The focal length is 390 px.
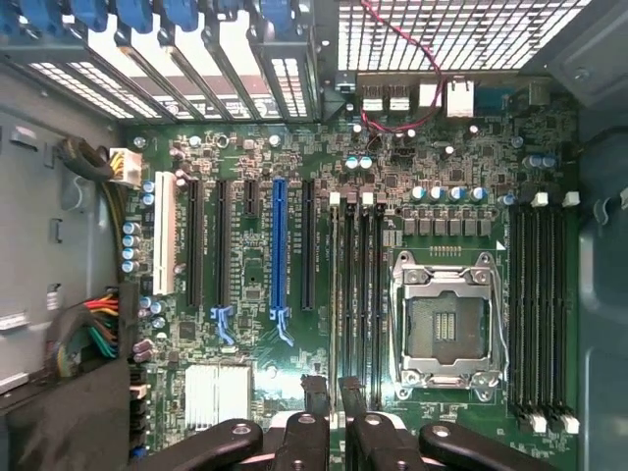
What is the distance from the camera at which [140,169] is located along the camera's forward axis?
285 millimetres

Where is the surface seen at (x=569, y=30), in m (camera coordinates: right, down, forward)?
(0.129, -0.105, 0.192)

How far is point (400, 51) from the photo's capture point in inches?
8.52

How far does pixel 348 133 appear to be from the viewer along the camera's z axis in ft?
0.917

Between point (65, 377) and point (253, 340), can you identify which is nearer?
point (65, 377)

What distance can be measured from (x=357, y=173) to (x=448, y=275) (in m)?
0.096

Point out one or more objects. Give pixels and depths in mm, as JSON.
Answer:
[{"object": "ram", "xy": [336, 295], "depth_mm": 275}, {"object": "socket", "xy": [446, 329], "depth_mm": 270}]

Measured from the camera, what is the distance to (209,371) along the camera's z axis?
10.68 inches

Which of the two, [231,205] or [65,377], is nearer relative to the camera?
[65,377]

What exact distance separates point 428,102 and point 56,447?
0.940ft

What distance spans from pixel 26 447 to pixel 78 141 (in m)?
0.164

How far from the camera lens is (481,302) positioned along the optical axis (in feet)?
0.880

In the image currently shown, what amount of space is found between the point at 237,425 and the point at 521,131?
27.5cm

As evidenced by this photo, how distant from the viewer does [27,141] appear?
0.672 ft

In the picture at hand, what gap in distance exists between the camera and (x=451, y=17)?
0.181 m

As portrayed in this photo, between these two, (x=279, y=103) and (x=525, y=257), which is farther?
(x=525, y=257)

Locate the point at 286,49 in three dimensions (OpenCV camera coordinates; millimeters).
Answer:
(-12, -87, 175)

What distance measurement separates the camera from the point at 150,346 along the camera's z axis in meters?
0.283
